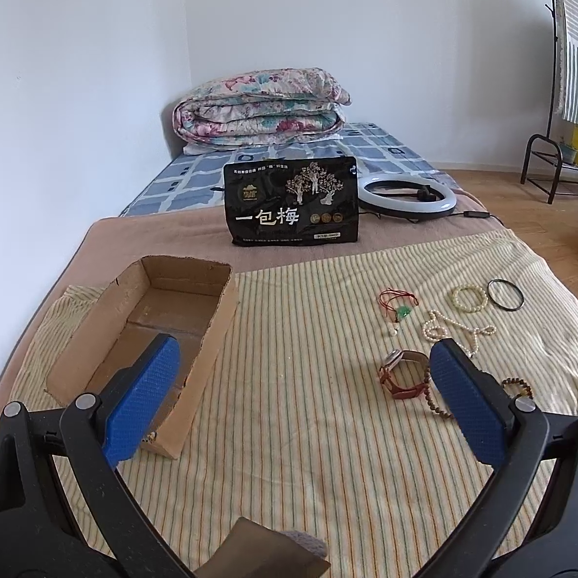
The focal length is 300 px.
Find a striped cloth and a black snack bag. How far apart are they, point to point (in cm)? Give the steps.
Striped cloth: at (296, 439), depth ≈ 25.6 cm
Black snack bag: at (304, 201), depth ≈ 52.4 cm
Offset across the image ≈ 27.5 cm
Depth offset = 52.4 − 25.6 = 26.8 cm
Total distance = √(offset across the image² + depth offset²) = √(27.5² + 26.8²) = 38.4 cm
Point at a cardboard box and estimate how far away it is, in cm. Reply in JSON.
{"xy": [188, 298], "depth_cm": 42.3}
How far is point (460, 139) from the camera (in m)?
1.73
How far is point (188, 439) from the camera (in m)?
0.25
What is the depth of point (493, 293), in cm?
40.2
